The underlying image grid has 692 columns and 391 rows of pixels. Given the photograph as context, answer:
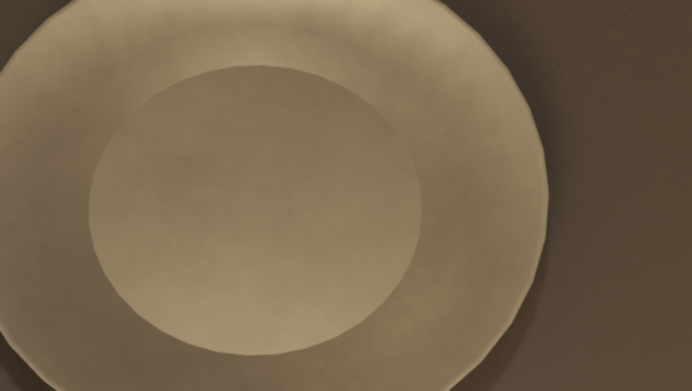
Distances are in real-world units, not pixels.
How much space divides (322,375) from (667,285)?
16.4 cm

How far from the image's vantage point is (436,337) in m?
0.92

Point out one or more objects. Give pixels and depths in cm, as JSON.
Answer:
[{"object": "plate", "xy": [263, 196], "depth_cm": 96.7}]

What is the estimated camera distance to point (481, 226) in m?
0.95

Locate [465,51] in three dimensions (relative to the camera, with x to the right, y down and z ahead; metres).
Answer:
(0.056, -0.067, 0.989)

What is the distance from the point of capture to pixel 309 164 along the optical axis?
97.6 cm

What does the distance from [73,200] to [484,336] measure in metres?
0.20

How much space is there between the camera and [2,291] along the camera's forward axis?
0.92 meters

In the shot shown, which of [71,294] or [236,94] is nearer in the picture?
[71,294]

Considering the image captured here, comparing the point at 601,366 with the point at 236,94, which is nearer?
the point at 601,366

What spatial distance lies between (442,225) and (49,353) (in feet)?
0.61

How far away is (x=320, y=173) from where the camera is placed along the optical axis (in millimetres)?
974

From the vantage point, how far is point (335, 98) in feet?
3.26

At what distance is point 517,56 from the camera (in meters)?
1.01

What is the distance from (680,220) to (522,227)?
3.15 inches

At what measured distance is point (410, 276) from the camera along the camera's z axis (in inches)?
37.29

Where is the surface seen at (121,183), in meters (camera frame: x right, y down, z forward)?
(-0.103, -0.005, 0.968)
